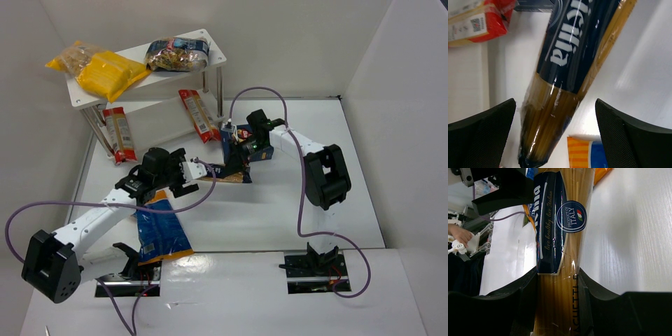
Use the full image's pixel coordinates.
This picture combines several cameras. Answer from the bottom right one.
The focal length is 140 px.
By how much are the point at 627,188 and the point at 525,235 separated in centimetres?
37.1

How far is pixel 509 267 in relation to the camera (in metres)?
0.56

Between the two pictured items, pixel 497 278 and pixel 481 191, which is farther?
pixel 481 191

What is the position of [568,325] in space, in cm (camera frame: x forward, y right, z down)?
(10.5, 0.4, 5.8)

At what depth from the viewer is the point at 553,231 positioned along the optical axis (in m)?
0.12

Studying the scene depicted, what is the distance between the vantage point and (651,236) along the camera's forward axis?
8.46 inches

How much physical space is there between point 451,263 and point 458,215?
180.9cm

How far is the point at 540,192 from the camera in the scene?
12.6cm

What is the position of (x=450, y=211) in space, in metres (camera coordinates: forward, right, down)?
(2.527, -2.086, -0.740)

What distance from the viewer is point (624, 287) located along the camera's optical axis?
23.0cm

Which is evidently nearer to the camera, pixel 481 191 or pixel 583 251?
pixel 583 251

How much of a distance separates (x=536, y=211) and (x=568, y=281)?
0.07m

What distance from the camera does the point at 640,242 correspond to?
0.735 ft

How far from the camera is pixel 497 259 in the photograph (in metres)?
0.68

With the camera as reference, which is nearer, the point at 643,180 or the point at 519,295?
the point at 519,295

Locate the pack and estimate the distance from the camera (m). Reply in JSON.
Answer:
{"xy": [560, 238], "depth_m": 0.118}

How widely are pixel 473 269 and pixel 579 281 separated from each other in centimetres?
106.1

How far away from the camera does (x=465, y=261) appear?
1.00 m
